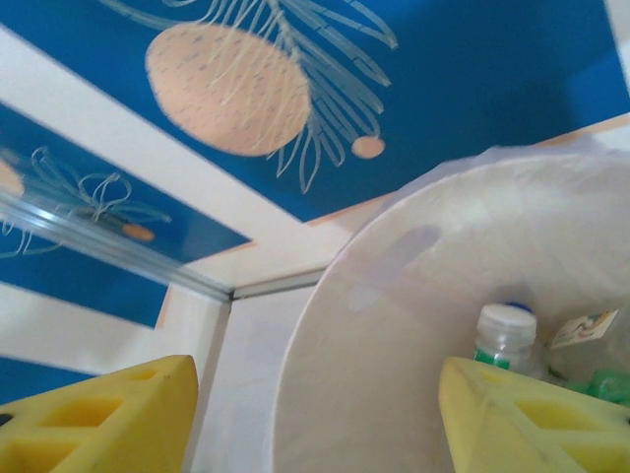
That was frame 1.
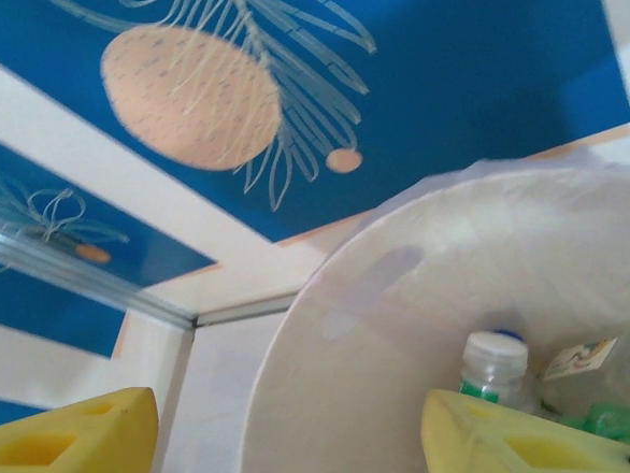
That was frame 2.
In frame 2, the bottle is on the right.
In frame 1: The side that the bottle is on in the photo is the right.
